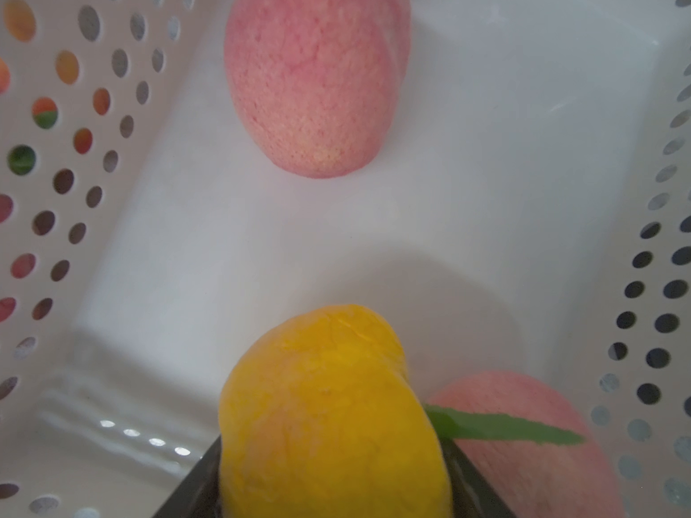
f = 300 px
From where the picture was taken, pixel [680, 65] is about 176 mm away.
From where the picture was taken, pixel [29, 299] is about 103 mm away.
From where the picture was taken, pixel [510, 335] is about 162 mm away.
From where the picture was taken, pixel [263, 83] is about 94 mm away.
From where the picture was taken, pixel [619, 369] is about 141 mm away.
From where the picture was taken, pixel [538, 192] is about 172 mm away.
